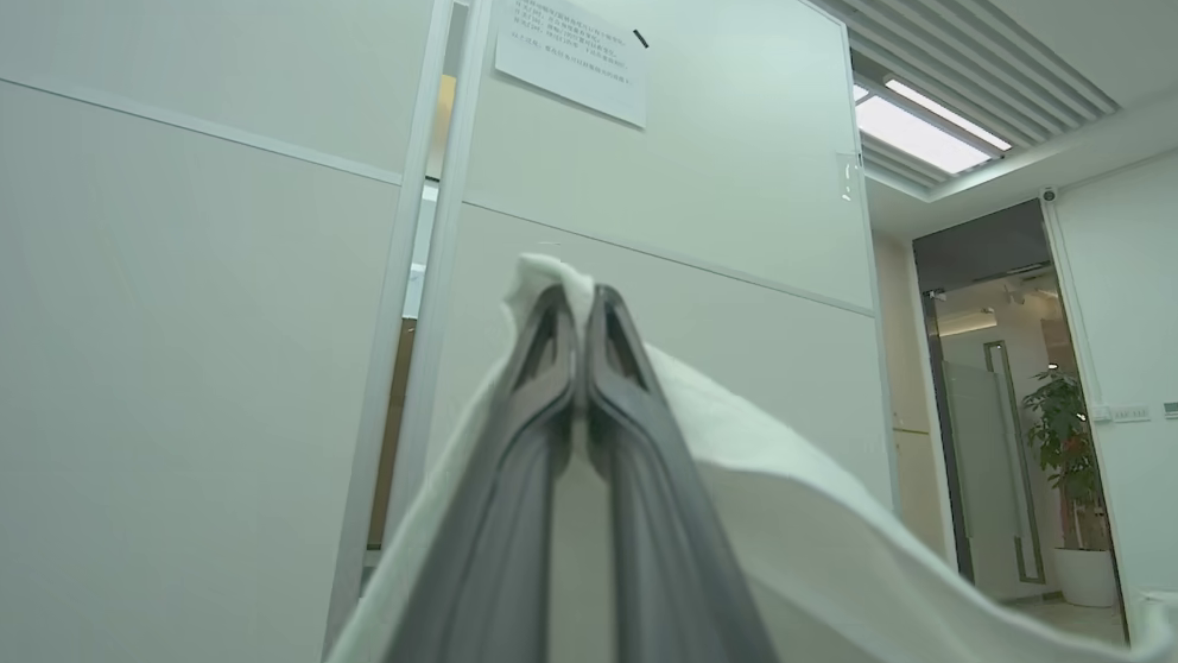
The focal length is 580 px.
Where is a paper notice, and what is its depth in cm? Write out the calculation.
Location: (571, 54)
Edges: (496, 18), (647, 85)
Apparent span = √((647 - 496)² + (85 - 18)²) = 165 px
Actual span ≈ 31.1 cm
Depth = focal length × actual span / apparent span = 580 × 31.1 / 165 = 109.3 cm
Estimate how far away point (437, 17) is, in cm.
91.9
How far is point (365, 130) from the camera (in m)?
0.81
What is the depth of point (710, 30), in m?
1.26
